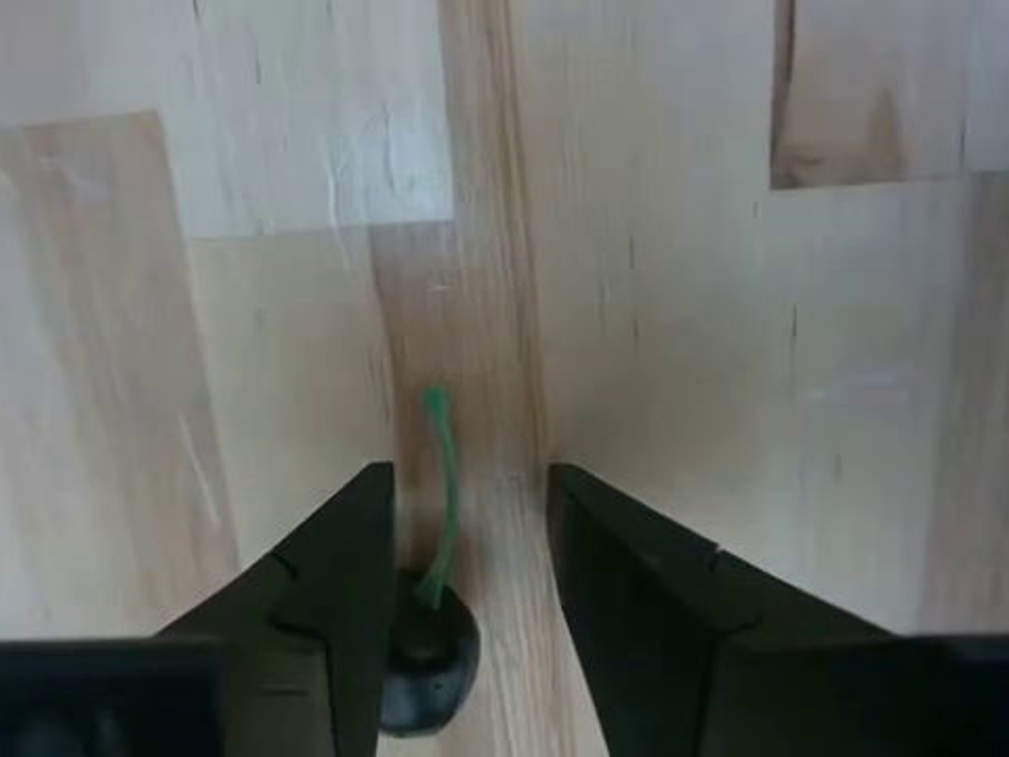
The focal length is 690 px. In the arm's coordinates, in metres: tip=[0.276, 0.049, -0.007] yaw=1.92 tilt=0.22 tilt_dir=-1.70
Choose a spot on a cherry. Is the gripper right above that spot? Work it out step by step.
Cherry: at (423, 657)
Where the gripper would land: (493, 483)
Gap right in the picture ≈ -0.010 m
Gap up in the picture ≈ -0.027 m
Picture right, in the arm's axes = (cos(yaw), sin(yaw)) = (cos(1.92), sin(1.92)) = (-0.342, 0.940)
Picture up, in the arm's axes = (-sin(yaw), cos(yaw)) = (-0.940, -0.342)
Move = gap right × picture right + gap up × picture up = -0.010 × (-0.342, 0.940) + (-0.027) × (-0.940, -0.342) = (0.029, 0.000) m
Goal = tip + move = (0.276, 0.049) + (0.029, 0.000) = (0.305, 0.049) m
Distance to move = √(0.029² + 0.000²) = 0.029 m
Lined up (within 0.02 m)? 0.029 ≥ 0.02, so no
